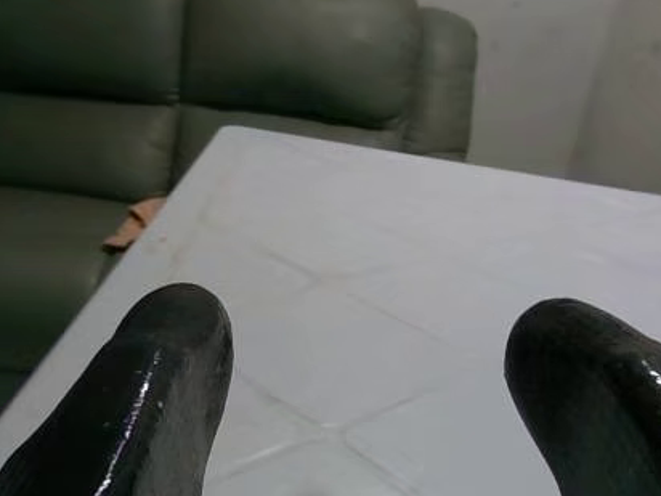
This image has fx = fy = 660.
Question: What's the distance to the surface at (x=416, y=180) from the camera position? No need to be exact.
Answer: That's 757 mm.

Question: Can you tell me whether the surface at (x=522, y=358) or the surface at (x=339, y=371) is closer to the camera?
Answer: Looks like the surface at (x=522, y=358).

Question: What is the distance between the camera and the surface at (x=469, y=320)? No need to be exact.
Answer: 394 mm.

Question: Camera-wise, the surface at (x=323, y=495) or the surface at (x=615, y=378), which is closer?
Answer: It's the surface at (x=615, y=378).

